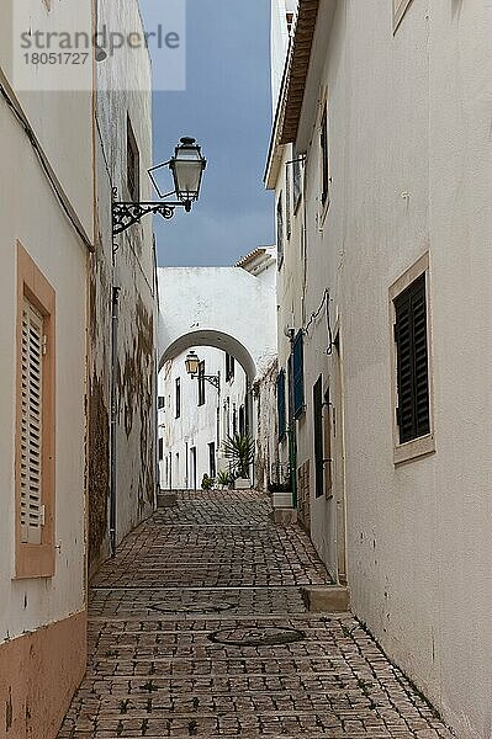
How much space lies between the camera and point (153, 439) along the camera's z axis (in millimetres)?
23562

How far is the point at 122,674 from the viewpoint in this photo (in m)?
8.40

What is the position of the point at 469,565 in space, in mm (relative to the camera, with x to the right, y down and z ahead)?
(1089, 960, 6117)

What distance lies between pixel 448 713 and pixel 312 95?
9.15 metres

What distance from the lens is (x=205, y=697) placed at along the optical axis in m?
7.67

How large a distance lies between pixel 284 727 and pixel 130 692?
130cm

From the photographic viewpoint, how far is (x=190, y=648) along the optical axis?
9.27 m

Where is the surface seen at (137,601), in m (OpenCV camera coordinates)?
(-1.01, 2.15, 11.62)

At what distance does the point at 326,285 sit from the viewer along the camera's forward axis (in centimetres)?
1343

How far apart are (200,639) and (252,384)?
20.3 meters

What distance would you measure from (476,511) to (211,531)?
1277 cm

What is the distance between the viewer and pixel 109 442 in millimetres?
15562

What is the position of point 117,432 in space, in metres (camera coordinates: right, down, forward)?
(-1.72, 0.85, 16.83)

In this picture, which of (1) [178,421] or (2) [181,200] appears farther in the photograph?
(1) [178,421]

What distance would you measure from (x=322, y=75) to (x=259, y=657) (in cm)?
693

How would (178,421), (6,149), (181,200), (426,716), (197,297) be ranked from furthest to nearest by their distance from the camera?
(178,421)
(197,297)
(181,200)
(426,716)
(6,149)

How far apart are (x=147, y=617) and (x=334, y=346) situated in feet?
11.0

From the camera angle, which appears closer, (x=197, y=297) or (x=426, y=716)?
(x=426, y=716)

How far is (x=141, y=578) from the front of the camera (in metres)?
13.4

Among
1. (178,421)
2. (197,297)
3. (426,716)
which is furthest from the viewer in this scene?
(178,421)

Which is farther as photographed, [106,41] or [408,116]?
[106,41]

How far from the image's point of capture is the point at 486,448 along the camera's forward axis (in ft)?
18.9

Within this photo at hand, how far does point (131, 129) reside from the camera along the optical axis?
762 inches
